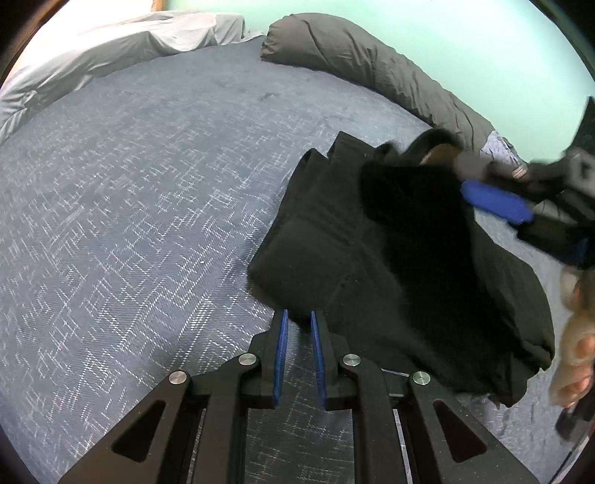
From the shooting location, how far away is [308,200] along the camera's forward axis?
0.535 feet

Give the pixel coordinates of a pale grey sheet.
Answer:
(112, 48)

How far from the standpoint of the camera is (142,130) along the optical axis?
7.16 inches

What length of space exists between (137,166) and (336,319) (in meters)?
0.202

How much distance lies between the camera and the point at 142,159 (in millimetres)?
160

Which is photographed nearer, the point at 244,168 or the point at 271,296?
the point at 271,296

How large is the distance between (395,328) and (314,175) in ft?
0.442

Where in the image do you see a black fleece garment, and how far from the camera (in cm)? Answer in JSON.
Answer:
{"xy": [391, 268], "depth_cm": 16.4}

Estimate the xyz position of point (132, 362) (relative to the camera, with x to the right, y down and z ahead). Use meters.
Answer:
(-0.088, 0.058, 0.088)

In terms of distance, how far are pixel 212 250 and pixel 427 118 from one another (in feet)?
2.629

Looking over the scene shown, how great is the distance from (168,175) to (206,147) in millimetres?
54

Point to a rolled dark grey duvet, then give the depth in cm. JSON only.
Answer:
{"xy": [372, 63], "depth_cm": 50.1}

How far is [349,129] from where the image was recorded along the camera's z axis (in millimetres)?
336

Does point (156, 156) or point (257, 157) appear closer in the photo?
point (156, 156)

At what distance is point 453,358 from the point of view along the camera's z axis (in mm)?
141

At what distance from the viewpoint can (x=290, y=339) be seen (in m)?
0.131

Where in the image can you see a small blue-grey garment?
[502,145]

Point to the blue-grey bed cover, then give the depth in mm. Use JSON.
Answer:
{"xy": [130, 223], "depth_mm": 128}

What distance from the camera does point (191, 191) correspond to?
0.524 ft

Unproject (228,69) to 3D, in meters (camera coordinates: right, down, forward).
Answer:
(-0.155, -0.417, 0.379)

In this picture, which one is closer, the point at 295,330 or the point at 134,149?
the point at 295,330

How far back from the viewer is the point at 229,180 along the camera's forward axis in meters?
0.179
